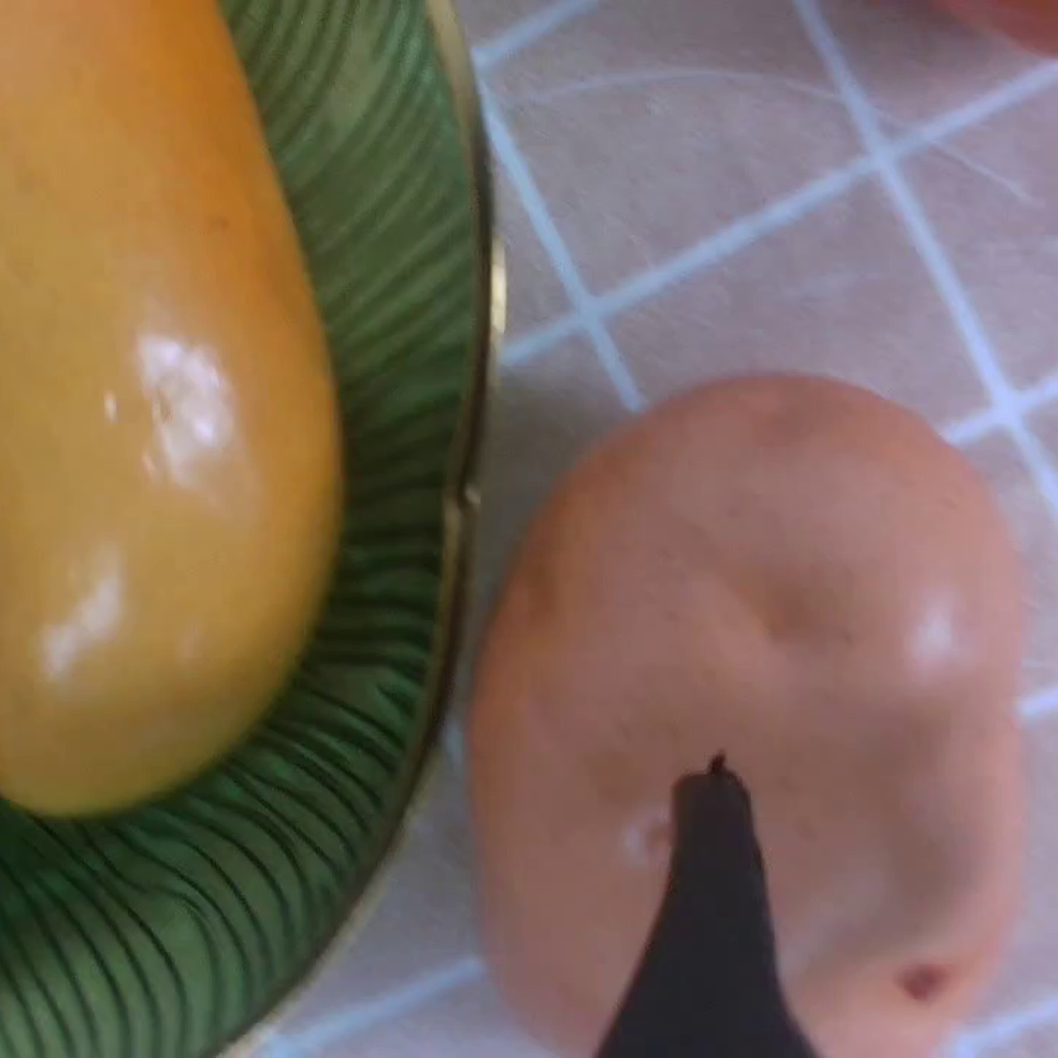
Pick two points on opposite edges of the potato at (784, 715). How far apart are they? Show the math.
Physical size ≈ 6.3 cm
Edges: (468, 715), (1016, 715)
Apparent size = 1016 − 468 = 548 px
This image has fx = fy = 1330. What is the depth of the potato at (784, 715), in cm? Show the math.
Distance = focal length × physical size / apparent size = 1330 × 6.3 / 548 = 15.3 cm
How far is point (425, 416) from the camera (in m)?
0.178
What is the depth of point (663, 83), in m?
0.200
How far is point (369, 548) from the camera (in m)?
0.185
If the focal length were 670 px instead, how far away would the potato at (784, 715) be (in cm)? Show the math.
Distance = focal length × physical size / apparent size = 670 × 6.3 / 548 = 7.7 cm
